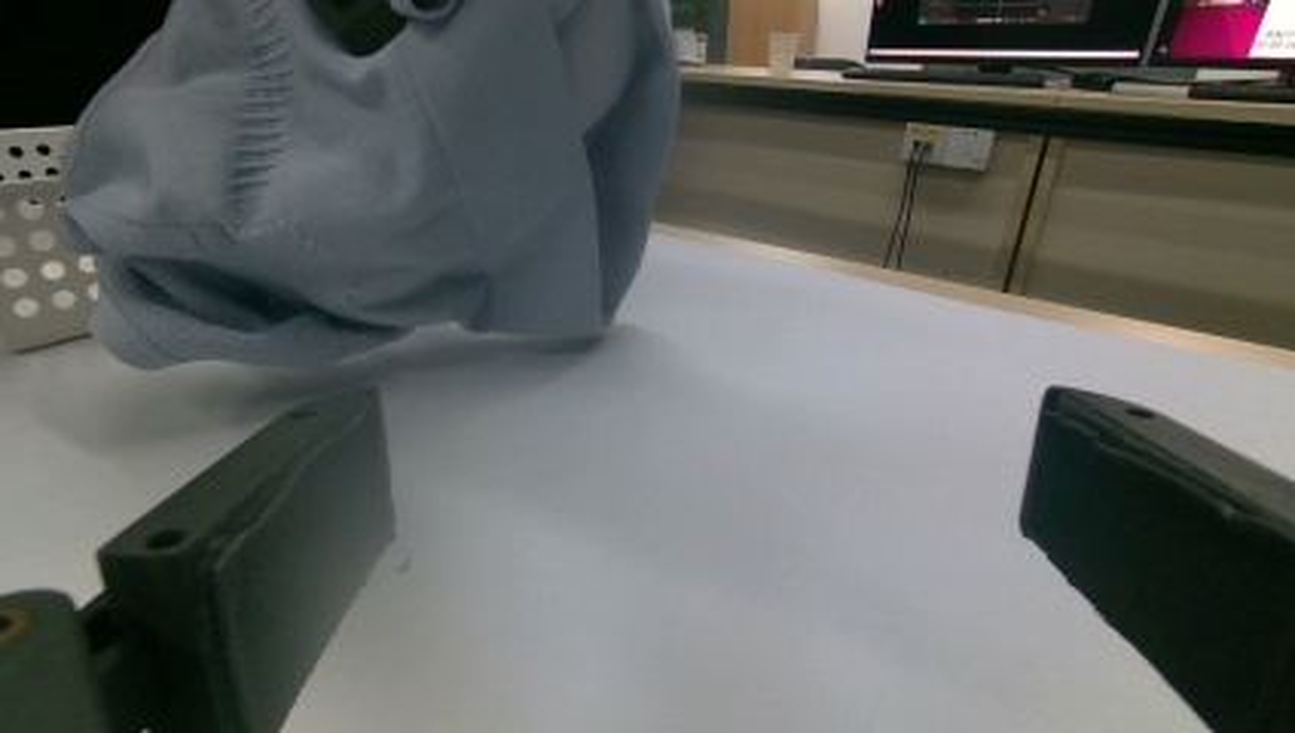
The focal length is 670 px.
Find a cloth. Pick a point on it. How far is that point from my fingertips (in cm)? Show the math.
Where the fingertips would meet: pixel (699, 404), depth ≈ 11.2 cm
Cloth: pixel (383, 184), depth ≈ 23.8 cm
Forward = object depth − fingertip depth = 23.8 − 11.2 = 12.6 cm
Right of the fingertips ≈ -10.3 cm
Down from the fingertips ≈ -7.2 cm
Straight-line distance = √(forward² + right² + down²) = √(12.6² + (-10.3)² + (-7.2)²) = 17.8 cm
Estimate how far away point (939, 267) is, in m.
1.445
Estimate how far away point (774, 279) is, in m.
0.466
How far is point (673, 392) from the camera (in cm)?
31.5
